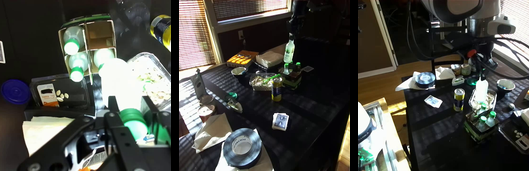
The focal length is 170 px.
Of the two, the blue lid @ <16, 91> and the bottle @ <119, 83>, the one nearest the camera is the bottle.
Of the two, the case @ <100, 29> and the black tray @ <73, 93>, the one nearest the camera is the case.
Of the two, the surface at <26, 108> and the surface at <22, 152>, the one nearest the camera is the surface at <26, 108>.
